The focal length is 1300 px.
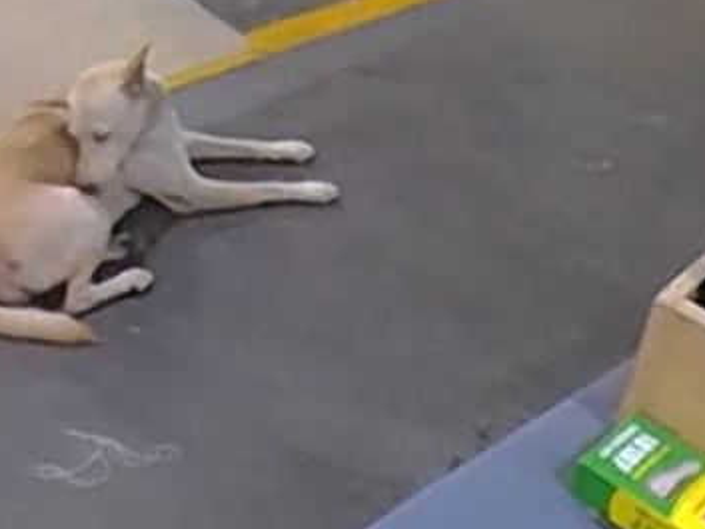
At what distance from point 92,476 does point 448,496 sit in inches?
44.75

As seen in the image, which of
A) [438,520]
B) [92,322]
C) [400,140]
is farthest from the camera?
[400,140]

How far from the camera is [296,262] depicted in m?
2.389

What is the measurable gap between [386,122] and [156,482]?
1032 millimetres

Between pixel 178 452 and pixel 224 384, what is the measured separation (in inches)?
7.50

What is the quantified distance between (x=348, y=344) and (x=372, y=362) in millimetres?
59

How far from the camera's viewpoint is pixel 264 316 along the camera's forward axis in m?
2.279

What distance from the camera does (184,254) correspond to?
7.745 feet

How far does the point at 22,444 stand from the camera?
6.508 feet

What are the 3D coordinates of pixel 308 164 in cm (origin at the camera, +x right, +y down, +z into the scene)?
(-9.0, -19.9, 258.8)

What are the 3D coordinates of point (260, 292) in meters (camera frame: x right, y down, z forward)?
(-0.167, 0.050, 2.318)

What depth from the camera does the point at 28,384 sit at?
6.803 feet

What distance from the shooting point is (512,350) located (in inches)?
89.70

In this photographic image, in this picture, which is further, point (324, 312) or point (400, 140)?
point (400, 140)

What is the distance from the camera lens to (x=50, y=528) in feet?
6.243

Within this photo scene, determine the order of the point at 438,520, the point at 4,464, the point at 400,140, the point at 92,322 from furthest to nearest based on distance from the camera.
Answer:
1. the point at 400,140
2. the point at 92,322
3. the point at 4,464
4. the point at 438,520

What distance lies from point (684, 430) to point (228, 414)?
48.76 inches

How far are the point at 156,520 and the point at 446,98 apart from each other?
1.217 meters

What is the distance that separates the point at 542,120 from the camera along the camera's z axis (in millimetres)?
2784

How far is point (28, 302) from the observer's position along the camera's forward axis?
2194 millimetres

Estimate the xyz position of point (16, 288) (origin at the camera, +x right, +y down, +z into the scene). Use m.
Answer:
(-0.569, 0.041, 2.161)

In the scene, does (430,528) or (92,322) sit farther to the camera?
(92,322)

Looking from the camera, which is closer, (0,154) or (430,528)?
(430,528)
